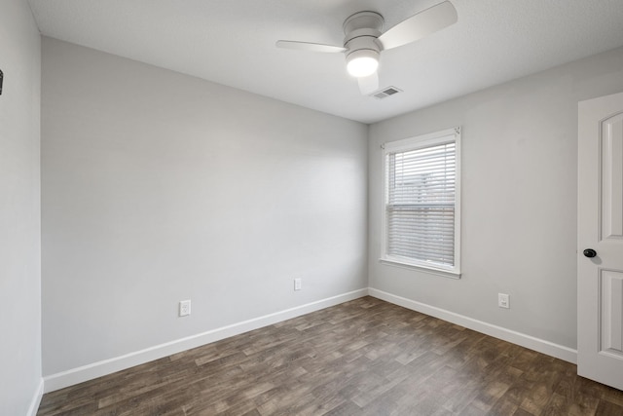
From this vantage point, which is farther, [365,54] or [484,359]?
[484,359]

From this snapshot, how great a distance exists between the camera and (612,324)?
1997 millimetres

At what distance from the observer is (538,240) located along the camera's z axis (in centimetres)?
252

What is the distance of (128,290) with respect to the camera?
2.27 m

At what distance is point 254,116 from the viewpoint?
2.97 metres

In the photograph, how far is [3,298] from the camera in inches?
50.1

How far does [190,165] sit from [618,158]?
3385mm

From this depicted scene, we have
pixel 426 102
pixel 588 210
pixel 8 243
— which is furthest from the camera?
pixel 426 102

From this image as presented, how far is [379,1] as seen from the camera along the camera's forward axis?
164 centimetres

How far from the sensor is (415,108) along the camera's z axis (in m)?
3.42

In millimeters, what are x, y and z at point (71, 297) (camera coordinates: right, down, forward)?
(-1775, 663, 2041)

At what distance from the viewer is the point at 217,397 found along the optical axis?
191 centimetres

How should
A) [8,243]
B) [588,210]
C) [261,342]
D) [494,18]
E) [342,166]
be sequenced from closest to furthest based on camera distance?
[8,243], [494,18], [588,210], [261,342], [342,166]

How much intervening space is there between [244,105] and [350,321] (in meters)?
2.65

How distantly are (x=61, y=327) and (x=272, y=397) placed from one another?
161cm

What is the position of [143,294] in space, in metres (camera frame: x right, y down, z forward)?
(-1.42, 0.73, 2.33)

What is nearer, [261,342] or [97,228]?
[97,228]

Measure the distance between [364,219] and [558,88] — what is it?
8.15ft

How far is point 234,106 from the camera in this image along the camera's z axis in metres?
2.83

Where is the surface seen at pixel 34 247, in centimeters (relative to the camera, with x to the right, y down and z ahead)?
(-180, 26, 179)

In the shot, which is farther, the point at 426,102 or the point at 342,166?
the point at 342,166

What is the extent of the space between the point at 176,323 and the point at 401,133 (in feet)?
11.0

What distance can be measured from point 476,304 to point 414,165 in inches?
69.1
